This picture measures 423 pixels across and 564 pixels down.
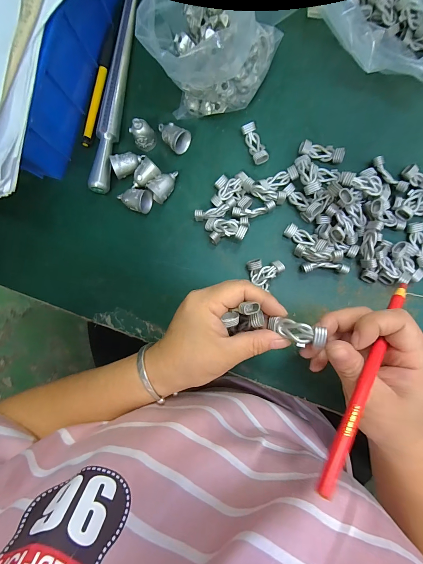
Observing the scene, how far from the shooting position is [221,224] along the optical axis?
28.9 cm

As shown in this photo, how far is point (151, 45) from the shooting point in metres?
0.25

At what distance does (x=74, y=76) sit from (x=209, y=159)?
16.0cm

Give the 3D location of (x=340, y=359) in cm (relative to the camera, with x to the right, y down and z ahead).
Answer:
(9.1, 5.5, 19.3)

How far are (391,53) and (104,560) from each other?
0.45 m

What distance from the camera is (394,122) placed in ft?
0.99

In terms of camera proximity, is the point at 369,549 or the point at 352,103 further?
the point at 352,103

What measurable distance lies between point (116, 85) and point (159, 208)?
0.14 meters

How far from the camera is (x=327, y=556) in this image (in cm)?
16.6

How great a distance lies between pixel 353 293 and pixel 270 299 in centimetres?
12.5

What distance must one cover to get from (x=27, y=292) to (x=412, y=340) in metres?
0.38

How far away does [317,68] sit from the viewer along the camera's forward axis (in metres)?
0.31

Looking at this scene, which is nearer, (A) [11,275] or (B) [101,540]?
(B) [101,540]

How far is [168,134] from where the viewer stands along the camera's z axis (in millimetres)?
292

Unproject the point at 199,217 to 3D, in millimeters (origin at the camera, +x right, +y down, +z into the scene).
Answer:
(-13, -68, 293)

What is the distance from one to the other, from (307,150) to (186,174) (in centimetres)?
13.3

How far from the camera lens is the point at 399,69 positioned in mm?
269

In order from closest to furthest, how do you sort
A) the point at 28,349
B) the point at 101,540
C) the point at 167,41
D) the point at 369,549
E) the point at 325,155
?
the point at 101,540
the point at 369,549
the point at 167,41
the point at 325,155
the point at 28,349

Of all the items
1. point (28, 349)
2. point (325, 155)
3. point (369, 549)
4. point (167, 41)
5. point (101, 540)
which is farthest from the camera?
point (28, 349)

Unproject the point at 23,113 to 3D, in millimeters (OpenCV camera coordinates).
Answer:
(-159, -142, 231)

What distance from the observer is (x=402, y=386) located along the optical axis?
0.635 feet

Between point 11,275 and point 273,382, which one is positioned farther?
point 11,275

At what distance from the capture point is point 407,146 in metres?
0.30
